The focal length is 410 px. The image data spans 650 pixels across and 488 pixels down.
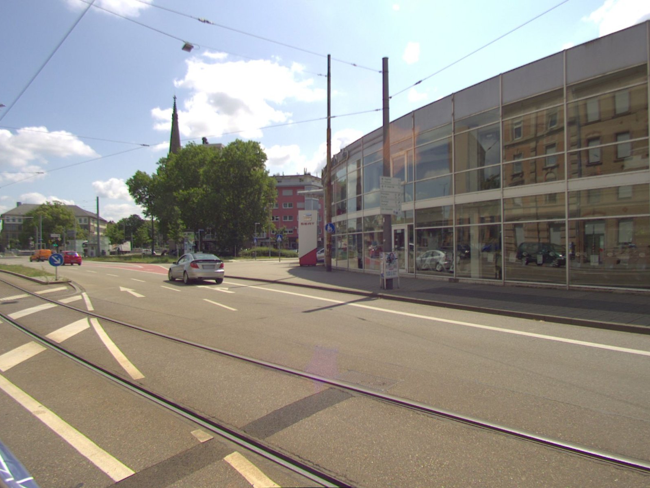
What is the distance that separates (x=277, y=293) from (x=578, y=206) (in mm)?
10408

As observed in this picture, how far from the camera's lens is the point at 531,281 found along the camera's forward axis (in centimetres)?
1329

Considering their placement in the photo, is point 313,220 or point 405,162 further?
point 313,220

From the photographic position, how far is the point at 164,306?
10.4m

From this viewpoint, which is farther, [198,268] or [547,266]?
[198,268]

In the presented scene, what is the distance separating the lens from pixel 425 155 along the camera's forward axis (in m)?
21.4

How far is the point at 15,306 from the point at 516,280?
14994mm

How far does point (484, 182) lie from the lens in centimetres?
1708

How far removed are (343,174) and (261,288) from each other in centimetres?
1232

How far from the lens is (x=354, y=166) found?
2430 cm

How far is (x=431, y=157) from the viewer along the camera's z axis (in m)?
21.4

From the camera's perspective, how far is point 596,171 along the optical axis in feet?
42.6

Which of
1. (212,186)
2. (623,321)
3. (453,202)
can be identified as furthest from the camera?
(212,186)

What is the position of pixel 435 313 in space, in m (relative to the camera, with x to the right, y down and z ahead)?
(2.58, 1.57, 9.54)

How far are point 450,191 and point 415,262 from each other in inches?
133

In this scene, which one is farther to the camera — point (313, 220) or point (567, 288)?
point (313, 220)

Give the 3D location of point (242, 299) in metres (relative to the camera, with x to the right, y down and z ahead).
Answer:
(-2.50, 1.64, 12.24)

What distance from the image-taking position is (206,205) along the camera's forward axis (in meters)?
60.3

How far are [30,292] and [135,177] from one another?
6722 centimetres

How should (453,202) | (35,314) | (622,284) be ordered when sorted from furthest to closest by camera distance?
(453,202), (622,284), (35,314)

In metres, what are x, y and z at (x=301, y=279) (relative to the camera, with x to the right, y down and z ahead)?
(-1.14, 1.67, 19.51)

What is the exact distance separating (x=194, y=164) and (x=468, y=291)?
6337cm

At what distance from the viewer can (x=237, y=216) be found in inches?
2504
